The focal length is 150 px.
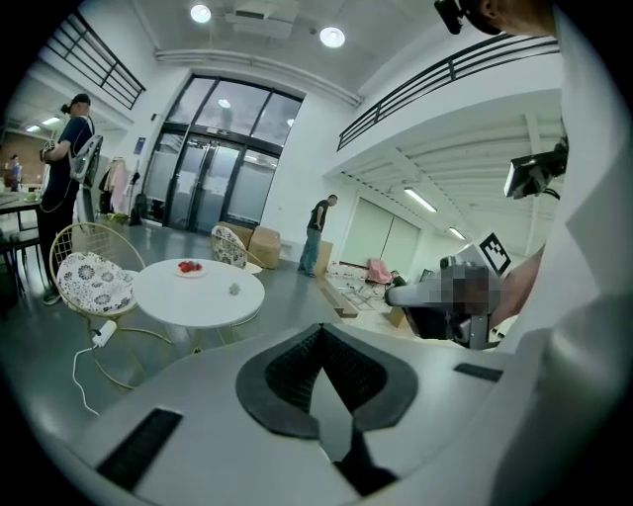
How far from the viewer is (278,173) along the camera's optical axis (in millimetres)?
3338

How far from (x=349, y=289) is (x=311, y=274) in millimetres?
1223

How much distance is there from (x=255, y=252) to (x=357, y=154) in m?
2.554

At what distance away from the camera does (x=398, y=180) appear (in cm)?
299.2

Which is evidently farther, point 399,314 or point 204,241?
point 204,241

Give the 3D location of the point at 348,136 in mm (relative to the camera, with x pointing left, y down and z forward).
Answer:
(-732, -2776, 3041)

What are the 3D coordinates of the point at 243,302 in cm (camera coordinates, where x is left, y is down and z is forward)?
(25.5, 17.6, 46.7)

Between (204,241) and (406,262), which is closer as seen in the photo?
(204,241)

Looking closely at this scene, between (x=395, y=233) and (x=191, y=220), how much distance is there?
634.4cm

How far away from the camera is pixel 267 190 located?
360.1 centimetres

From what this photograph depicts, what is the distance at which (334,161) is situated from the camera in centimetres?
330.4

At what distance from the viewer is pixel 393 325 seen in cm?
251.1

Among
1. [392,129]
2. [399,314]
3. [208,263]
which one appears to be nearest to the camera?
[208,263]

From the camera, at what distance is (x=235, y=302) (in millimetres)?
450

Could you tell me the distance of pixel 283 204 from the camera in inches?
139.68

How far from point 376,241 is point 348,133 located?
3.369 m

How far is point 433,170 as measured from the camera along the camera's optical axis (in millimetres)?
2098

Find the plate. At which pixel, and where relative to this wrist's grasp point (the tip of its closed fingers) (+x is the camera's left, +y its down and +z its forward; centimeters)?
[189, 275], offset (50.7, 3.8, 36.0)
